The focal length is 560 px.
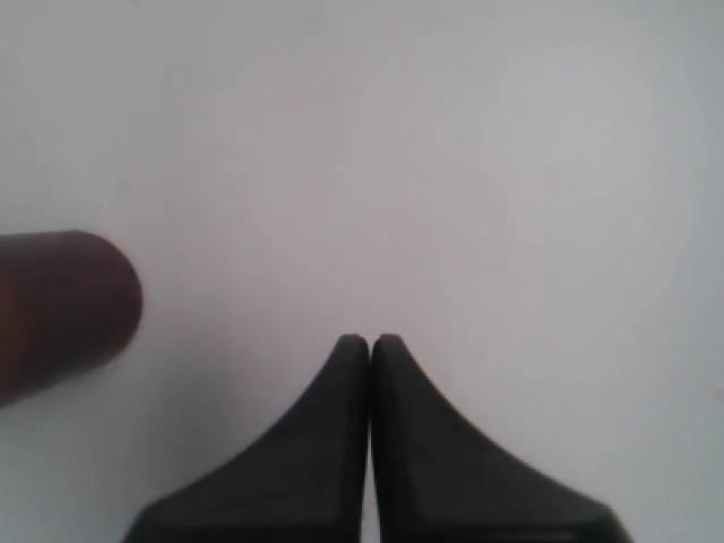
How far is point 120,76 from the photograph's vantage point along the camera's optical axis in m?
0.27

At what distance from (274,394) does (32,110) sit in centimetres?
18.6

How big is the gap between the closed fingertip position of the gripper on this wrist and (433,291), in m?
0.14

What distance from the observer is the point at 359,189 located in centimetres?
25.6

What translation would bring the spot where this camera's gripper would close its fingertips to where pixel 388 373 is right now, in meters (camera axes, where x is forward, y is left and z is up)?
(-0.023, -0.003, 0.012)

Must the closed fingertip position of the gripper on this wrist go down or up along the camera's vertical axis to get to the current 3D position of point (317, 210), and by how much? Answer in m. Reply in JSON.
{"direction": "up", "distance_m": 0.051}

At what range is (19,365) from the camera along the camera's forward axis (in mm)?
204

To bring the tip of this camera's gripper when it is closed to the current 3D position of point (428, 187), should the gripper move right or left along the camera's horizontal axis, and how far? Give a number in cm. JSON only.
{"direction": "right", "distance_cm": 2.9}

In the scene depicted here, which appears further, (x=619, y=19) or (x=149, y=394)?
(x=149, y=394)

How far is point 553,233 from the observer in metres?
0.24

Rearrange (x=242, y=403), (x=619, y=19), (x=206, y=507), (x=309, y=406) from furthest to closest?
1. (x=242, y=403)
2. (x=619, y=19)
3. (x=309, y=406)
4. (x=206, y=507)

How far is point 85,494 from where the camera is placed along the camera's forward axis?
28.8 centimetres

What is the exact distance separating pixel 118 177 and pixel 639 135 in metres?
0.24

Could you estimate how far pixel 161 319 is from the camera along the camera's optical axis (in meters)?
0.28

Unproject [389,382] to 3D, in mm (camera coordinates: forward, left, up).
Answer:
(94, -5, -23)

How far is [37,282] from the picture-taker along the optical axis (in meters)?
0.21

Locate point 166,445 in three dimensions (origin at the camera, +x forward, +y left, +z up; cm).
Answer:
(27.9, 9.6, -9.8)

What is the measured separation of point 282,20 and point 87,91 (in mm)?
103

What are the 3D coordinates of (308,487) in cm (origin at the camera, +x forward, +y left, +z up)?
(6.1, 0.6, -2.6)

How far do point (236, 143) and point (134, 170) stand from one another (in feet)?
0.18

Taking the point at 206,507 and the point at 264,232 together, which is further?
the point at 264,232

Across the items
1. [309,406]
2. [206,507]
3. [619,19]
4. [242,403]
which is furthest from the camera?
[242,403]

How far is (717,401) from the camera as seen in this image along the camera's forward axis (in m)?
0.24

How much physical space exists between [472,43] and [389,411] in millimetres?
201

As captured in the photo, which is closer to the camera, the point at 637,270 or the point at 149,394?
the point at 637,270

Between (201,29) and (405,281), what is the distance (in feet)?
0.50

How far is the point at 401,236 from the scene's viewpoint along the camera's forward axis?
254 millimetres
